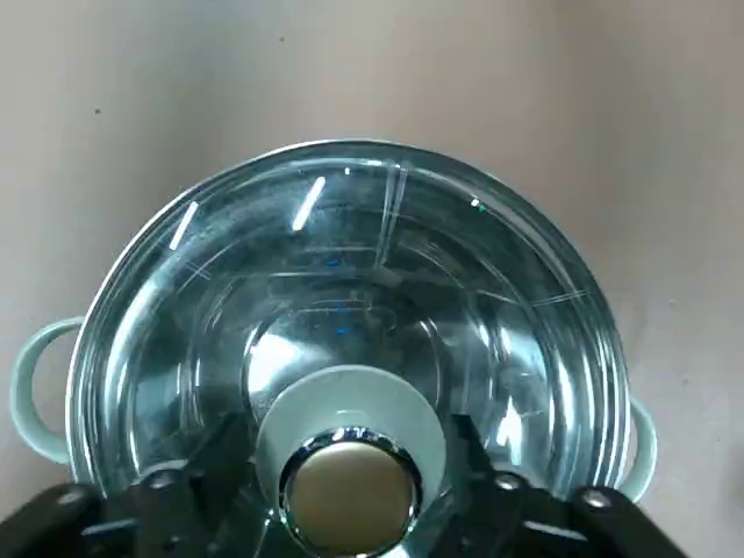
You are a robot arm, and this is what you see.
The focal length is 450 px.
With respect to the fingers, the lid at (x=386, y=256) is located on the right.
Along where the gripper points, the separation between its tips and the lid at (x=386, y=256) is 58 millimetres.
